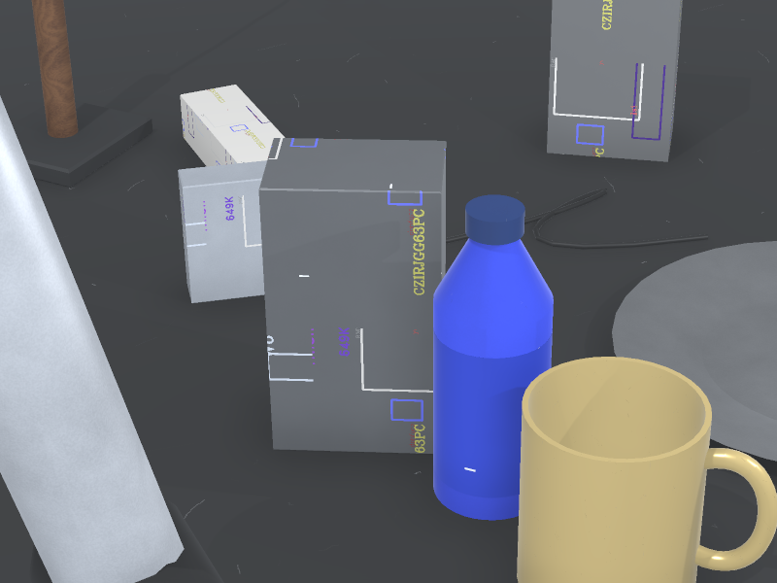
In three-dimensional space, how far apart are the mug at <624, 497> and the bottle at <487, 360>? -> 11.2 cm
Does the bottle at <487, 360> stretch wider than 3 cm? -> yes
The bottle at <487, 360> — how long is it? -> 17.9 cm
depth from camera for the box at <222, 230> -> 112.3 cm
Depth to the mug at <624, 497>, please. -> 82.1 cm
